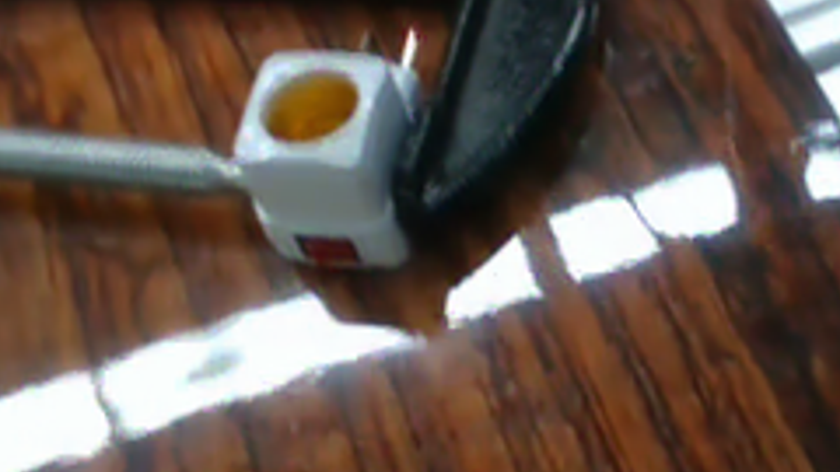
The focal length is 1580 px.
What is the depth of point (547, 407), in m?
0.44
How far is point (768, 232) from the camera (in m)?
0.46
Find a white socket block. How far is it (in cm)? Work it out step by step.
Location: (316, 183)
Endpoints: (317, 264), (332, 54)
Size in the image = sqrt((332 - 317)^2 + (264 - 54)^2) = 211 px
Actual size: about 6.1 cm
Depth = focal length * actual size / size in the image = 1580 * 6.1 / 211 = 45.7 cm
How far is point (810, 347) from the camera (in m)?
0.43
